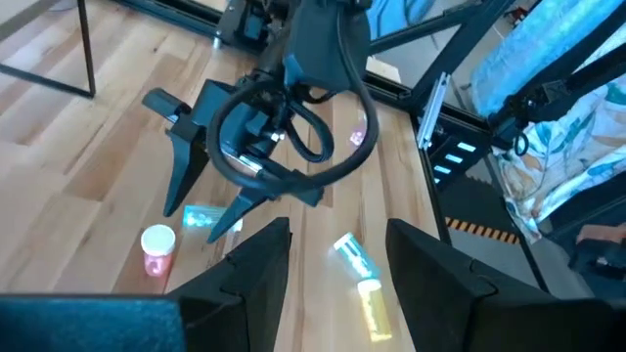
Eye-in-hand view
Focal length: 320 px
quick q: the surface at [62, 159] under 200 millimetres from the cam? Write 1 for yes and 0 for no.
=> 0
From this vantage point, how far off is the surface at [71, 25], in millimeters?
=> Around 465 millimetres.
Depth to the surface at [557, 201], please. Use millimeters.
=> Around 2289 millimetres.
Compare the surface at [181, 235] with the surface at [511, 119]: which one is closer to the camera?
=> The surface at [181, 235].
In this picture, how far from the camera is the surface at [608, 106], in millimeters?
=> Around 2192 millimetres.
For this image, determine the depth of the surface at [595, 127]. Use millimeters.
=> Around 2235 millimetres.
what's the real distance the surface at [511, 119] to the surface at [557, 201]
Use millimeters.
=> Around 2076 millimetres.
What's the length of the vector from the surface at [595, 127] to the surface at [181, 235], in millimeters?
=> Around 2890 millimetres.
